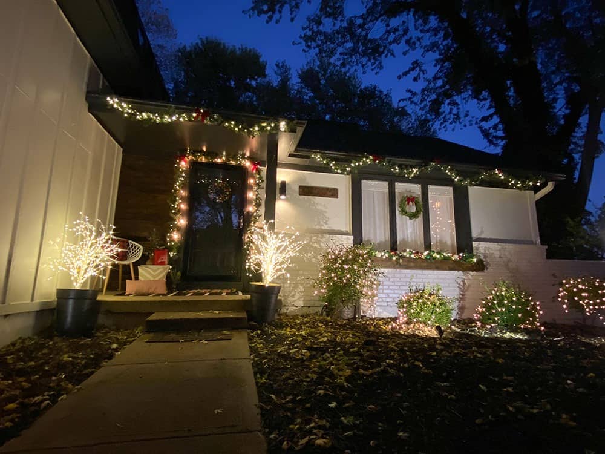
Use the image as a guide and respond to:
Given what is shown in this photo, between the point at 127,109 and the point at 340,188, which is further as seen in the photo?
the point at 340,188

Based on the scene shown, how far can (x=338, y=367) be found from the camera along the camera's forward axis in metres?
2.99

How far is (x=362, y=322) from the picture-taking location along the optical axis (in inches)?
213

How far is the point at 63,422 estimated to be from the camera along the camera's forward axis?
1850 mm

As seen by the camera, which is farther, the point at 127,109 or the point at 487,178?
the point at 487,178

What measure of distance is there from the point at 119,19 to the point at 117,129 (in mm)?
1889

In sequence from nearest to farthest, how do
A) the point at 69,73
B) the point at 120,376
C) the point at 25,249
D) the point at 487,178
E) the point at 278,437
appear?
the point at 278,437 < the point at 120,376 < the point at 25,249 < the point at 69,73 < the point at 487,178

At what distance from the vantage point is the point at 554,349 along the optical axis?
429 centimetres

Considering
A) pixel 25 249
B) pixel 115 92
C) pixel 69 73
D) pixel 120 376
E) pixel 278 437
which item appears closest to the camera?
pixel 278 437

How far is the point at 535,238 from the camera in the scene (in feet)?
23.9

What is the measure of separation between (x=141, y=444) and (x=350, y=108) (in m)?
16.6

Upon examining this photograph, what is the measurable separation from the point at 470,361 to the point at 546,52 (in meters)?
13.9

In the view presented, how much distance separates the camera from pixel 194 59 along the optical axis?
15.1 metres

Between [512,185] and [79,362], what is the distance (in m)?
8.64

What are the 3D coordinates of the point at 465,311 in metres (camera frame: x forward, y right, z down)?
(6.67, 3.47, 1.80)

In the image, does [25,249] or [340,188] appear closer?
[25,249]

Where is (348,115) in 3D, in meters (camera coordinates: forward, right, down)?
(16.09, 2.38, -5.70)

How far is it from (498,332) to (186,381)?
5.01 metres

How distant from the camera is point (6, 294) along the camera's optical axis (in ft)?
11.1

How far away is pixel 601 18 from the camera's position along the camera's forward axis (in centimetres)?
1080

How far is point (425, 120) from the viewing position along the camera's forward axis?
1598cm

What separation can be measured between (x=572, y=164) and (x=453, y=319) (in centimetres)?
865

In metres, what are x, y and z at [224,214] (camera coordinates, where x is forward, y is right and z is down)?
(6.38, -1.58, -0.25)
